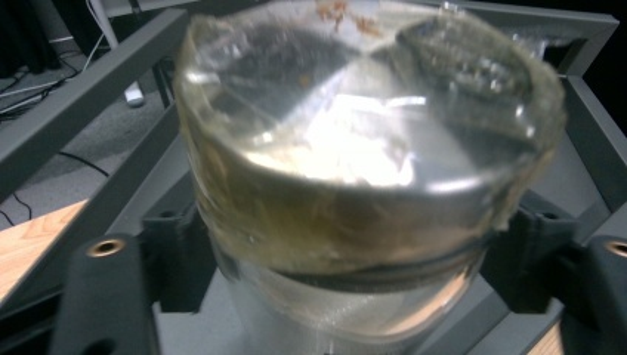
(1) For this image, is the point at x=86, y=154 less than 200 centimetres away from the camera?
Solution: Yes.
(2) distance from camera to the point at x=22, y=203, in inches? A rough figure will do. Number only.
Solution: 46
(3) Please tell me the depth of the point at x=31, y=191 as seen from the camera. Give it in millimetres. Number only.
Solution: 1208
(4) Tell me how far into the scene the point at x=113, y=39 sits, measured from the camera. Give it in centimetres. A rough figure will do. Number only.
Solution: 170
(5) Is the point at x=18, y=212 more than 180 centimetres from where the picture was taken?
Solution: No.
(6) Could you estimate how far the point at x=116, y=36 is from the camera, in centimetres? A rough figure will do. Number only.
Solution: 180
